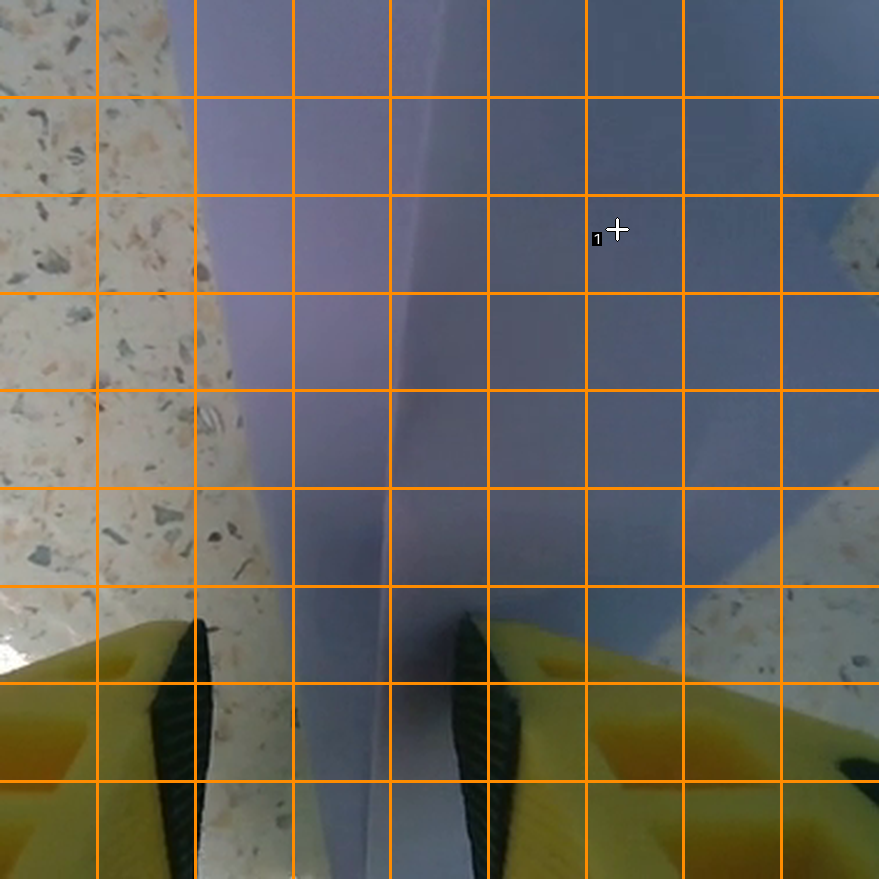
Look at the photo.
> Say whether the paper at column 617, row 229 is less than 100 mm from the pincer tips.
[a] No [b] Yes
[b] Yes
